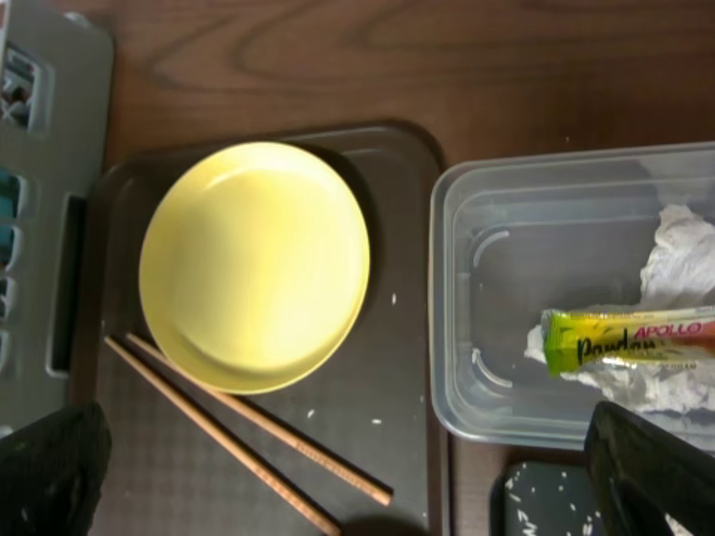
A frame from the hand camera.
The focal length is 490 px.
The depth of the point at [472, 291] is 32.7 centimetres.
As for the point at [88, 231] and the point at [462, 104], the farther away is the point at [88, 231].
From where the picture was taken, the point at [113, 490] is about 37.4 centimetres away.
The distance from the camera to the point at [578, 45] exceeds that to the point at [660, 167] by 8.6 centimetres.
